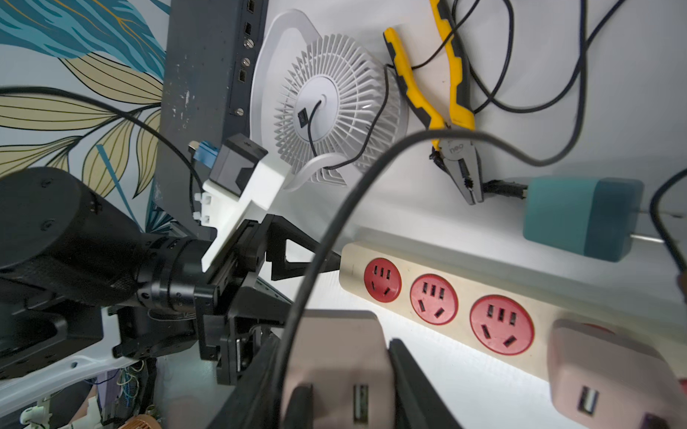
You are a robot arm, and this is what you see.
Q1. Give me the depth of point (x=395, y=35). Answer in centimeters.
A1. Approximately 24 cm

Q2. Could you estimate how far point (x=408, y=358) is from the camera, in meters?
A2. Approximately 0.08 m

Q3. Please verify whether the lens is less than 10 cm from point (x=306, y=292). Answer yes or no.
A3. Yes

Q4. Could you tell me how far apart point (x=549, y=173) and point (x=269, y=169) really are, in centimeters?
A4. Approximately 19 cm

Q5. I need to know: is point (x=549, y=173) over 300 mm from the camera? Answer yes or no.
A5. No

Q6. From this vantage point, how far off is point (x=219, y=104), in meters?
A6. Approximately 0.37 m

